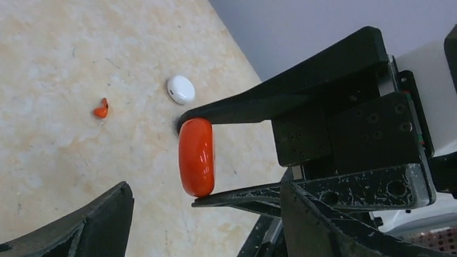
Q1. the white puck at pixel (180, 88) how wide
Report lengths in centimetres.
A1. About 4.7 centimetres.

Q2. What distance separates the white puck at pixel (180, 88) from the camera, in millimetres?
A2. 490 millimetres or so.

